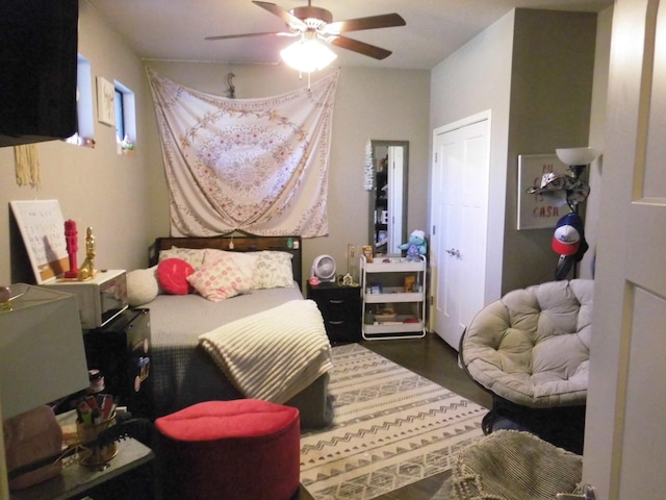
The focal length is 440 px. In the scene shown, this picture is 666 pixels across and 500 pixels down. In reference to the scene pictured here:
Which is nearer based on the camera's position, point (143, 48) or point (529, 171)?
point (529, 171)

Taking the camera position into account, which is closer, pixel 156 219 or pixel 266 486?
pixel 266 486

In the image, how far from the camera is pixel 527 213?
3129 millimetres

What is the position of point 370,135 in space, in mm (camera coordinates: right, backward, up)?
(376, -4367, 1128)

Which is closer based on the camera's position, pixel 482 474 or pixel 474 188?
pixel 482 474

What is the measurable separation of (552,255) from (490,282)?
48cm

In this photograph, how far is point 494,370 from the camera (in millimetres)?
2371

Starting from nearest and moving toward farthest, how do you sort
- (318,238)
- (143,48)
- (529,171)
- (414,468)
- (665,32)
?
(665,32) → (414,468) → (529,171) → (143,48) → (318,238)

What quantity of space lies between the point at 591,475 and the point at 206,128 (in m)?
3.92

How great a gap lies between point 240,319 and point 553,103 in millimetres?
2586

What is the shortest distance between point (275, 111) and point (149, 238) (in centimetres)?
166

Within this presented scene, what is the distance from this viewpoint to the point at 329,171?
4344 millimetres

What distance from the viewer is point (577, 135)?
10.3ft

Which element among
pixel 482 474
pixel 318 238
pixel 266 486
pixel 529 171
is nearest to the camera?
pixel 482 474

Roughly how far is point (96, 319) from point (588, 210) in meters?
3.14

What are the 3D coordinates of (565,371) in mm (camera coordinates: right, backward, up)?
(1271, -2412, -663)

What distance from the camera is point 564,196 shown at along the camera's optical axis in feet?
9.81

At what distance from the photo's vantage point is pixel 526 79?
3.02 metres

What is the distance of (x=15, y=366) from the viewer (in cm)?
105

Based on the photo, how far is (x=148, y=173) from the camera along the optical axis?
4.09 m

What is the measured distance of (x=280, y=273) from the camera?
389 centimetres

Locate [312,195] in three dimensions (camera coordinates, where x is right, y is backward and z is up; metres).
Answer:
(-0.20, -4.31, 0.53)

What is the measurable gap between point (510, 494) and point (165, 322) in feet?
6.90
